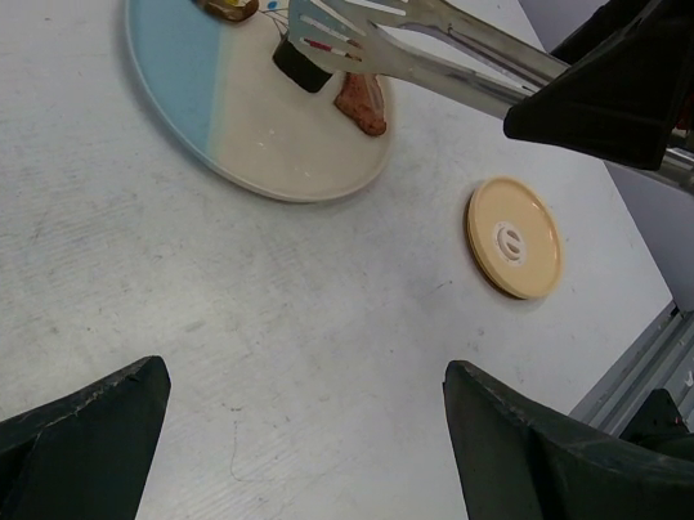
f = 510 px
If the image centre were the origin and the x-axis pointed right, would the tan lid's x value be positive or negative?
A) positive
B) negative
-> A)
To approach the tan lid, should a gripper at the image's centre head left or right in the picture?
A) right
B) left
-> A)
